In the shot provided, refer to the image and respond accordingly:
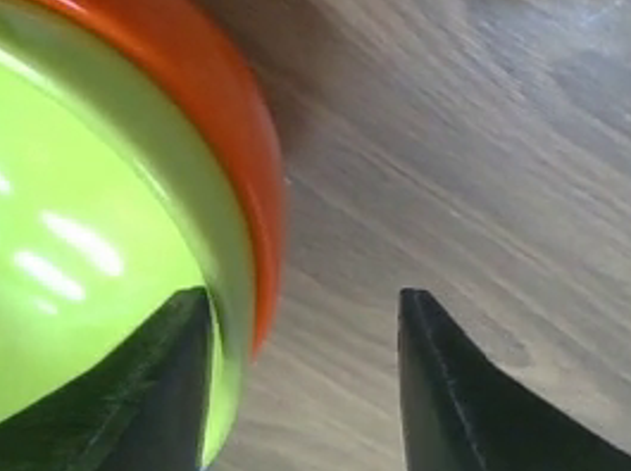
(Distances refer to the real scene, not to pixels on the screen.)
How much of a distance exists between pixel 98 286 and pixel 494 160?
3.65 inches

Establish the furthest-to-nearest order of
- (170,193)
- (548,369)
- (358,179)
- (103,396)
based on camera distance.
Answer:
(548,369) > (358,179) > (170,193) > (103,396)

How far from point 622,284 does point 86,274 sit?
0.412 ft

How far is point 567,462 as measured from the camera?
79mm

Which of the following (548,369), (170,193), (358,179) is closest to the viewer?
(170,193)

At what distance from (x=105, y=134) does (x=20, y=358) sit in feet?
0.30

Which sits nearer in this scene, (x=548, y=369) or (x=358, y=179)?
(x=358, y=179)

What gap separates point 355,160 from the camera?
222 mm

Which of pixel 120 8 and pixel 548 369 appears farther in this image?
pixel 548 369

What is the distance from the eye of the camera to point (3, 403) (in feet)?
0.68

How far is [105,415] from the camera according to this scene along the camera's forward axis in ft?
0.31

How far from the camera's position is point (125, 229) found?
20.3 centimetres

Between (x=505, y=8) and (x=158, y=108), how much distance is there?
0.08m

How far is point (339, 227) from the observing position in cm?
23.6

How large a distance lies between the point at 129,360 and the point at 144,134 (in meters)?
0.04

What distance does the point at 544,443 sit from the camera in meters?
0.08

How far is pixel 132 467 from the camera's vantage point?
0.313 ft

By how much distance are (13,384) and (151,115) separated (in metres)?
0.09

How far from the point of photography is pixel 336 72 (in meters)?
0.21

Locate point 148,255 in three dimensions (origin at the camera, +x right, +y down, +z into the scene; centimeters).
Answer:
(-3.5, 0.4, 20.1)

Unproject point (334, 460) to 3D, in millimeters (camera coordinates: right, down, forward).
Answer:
(6, 70, 295)

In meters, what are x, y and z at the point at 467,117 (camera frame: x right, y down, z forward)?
(0.034, -0.026, 0.207)

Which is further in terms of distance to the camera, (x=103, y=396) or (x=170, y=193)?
(x=170, y=193)
